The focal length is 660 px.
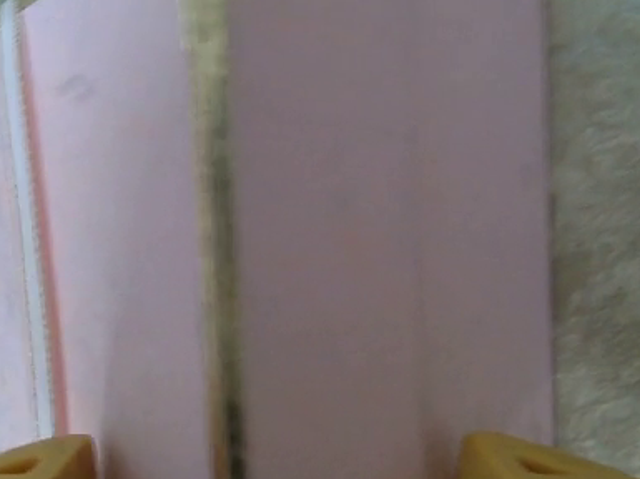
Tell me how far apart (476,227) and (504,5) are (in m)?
0.034

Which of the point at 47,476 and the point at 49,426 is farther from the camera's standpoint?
the point at 49,426

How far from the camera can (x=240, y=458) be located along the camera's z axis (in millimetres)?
70

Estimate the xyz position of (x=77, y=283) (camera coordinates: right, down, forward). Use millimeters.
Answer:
(-35, 6, 92)

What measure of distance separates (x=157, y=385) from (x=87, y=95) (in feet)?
0.125

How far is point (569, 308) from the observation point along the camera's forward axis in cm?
11.3

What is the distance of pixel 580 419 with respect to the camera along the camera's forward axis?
4.46 inches

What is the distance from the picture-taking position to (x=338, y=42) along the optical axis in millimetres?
75

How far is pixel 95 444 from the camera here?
94mm

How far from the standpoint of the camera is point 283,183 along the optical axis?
0.234 feet

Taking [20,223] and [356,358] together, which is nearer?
[356,358]

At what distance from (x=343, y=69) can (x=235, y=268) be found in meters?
0.027

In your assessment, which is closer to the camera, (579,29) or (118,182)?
(118,182)

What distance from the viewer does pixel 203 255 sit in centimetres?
6.9

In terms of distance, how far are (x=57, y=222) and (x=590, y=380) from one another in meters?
0.089

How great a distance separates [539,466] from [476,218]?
3.5 cm

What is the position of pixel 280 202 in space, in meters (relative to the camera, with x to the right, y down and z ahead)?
(-0.004, -0.004, 0.071)

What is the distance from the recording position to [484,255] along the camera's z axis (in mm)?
100

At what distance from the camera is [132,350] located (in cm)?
8.2

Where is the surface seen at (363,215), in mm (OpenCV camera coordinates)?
(5, -3, 81)
